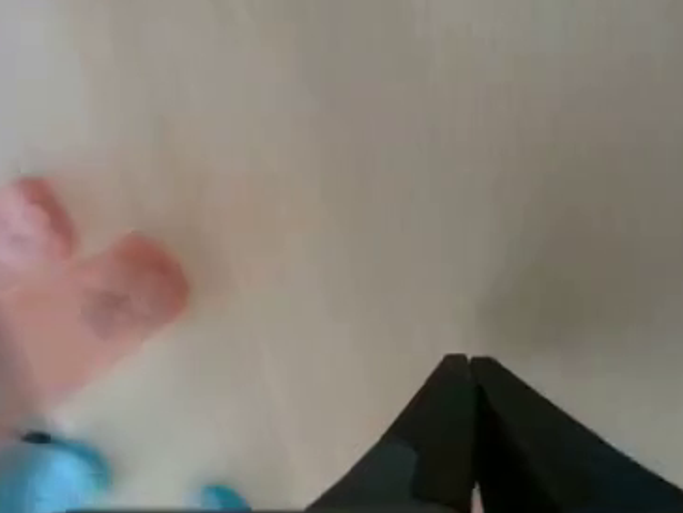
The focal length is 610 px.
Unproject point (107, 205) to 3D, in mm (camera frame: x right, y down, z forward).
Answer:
(-52, -11, 143)

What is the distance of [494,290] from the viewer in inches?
3.91

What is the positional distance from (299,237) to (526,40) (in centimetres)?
5.5

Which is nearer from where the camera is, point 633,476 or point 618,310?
point 633,476

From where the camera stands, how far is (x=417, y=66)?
0.293ft

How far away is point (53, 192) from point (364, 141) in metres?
0.089

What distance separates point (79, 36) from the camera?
126mm

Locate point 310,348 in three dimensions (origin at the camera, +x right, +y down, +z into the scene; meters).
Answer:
(-0.006, 0.019, 0.126)

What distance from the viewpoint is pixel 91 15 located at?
12.2cm

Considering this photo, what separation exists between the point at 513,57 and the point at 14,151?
123mm

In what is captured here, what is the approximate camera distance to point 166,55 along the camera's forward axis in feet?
0.381

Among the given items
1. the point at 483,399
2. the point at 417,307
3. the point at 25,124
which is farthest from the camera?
the point at 25,124

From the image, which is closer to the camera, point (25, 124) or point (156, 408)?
point (25, 124)

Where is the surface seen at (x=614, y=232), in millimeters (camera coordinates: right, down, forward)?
(40, -4, 86)

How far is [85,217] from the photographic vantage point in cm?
15.0

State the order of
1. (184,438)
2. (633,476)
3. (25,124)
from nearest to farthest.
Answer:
(633,476)
(25,124)
(184,438)

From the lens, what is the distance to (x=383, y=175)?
100 millimetres

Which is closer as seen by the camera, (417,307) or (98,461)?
(417,307)

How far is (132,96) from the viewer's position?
125mm

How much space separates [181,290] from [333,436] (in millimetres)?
47

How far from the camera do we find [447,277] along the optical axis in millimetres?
103

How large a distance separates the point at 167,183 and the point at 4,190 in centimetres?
4.8

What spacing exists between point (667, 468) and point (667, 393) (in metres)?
0.015
